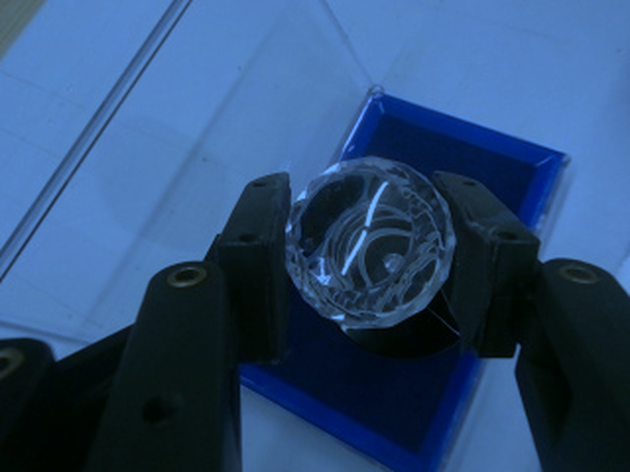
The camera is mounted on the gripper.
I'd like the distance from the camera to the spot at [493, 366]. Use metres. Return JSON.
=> {"result_m": 0.157}
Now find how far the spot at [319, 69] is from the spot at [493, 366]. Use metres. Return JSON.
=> {"result_m": 0.158}
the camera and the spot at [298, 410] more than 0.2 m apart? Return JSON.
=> {"result": false}
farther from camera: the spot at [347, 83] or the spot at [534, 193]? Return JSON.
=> {"result": "spot at [347, 83]"}
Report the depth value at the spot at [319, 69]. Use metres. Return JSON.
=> {"result_m": 0.214}
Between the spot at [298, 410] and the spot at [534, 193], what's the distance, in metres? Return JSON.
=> {"result_m": 0.120}
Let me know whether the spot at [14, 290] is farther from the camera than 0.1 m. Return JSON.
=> {"result": true}
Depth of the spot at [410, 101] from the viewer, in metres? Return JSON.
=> {"result_m": 0.198}
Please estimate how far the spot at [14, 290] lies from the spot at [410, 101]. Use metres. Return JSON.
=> {"result_m": 0.208}
